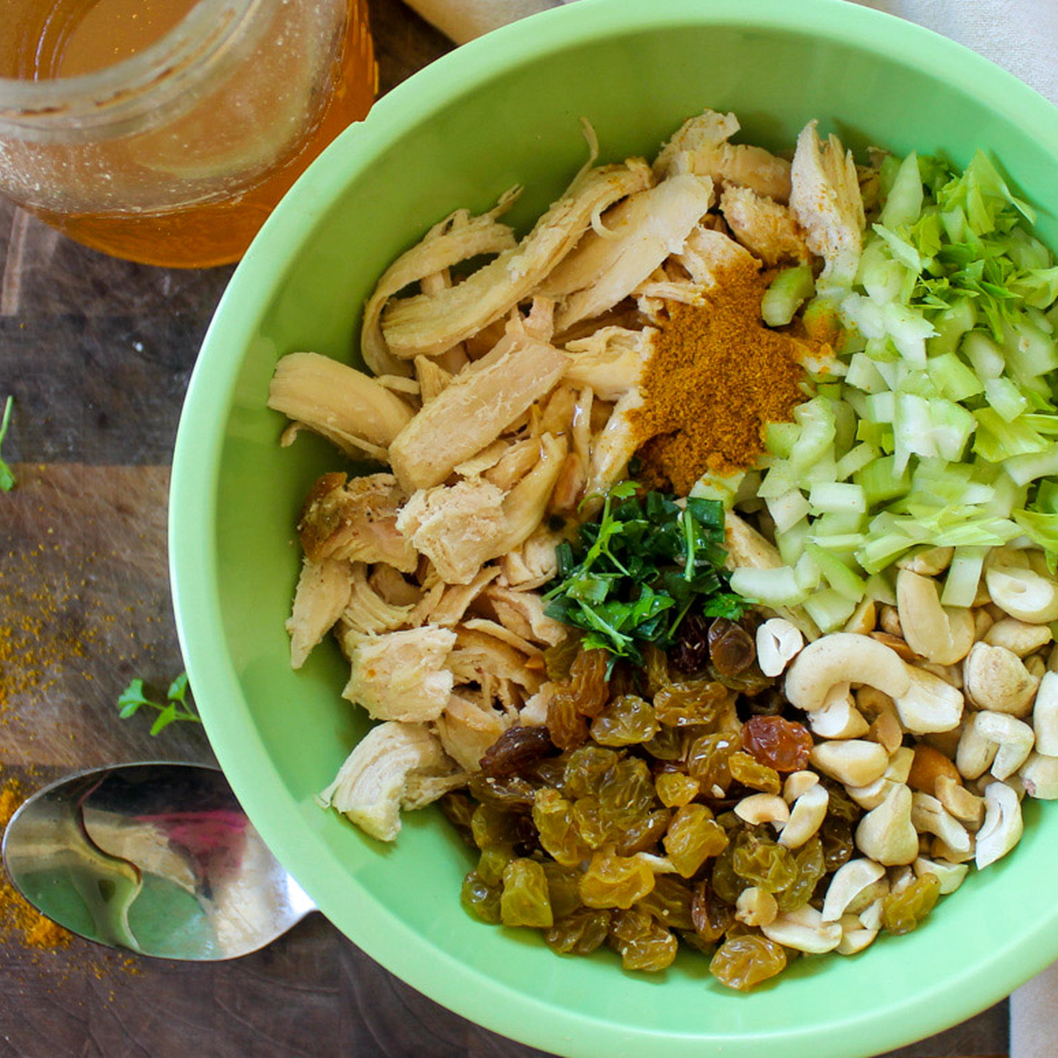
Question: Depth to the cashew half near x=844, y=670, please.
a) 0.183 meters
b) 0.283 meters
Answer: b

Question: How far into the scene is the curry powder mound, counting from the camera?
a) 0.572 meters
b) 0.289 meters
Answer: b

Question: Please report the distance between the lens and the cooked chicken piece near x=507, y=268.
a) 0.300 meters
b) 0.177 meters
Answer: a

